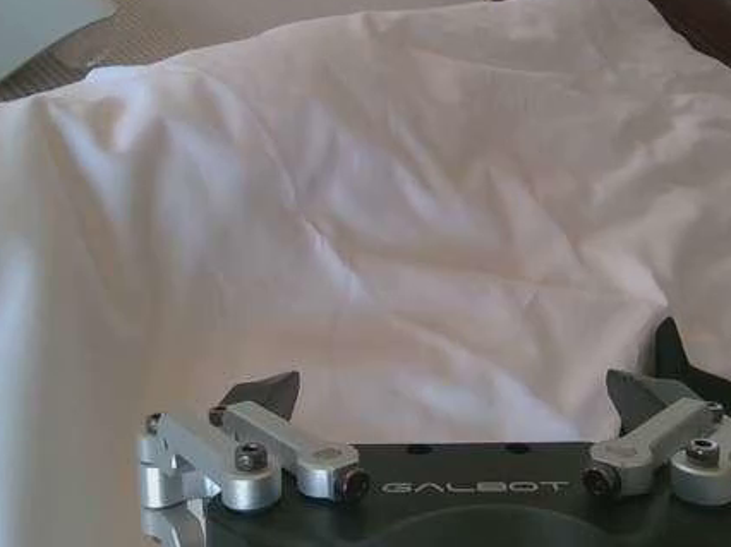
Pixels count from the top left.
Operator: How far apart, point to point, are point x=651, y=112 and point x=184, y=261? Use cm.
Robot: about 72.7 cm
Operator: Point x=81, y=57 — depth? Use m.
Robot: about 0.635 m
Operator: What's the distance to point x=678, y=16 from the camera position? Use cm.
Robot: about 258.9 cm
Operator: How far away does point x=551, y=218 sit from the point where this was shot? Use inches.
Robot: about 19.8 in
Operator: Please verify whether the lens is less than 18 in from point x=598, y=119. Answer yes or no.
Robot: no
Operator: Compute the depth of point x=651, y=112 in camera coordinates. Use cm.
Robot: about 83.9 cm
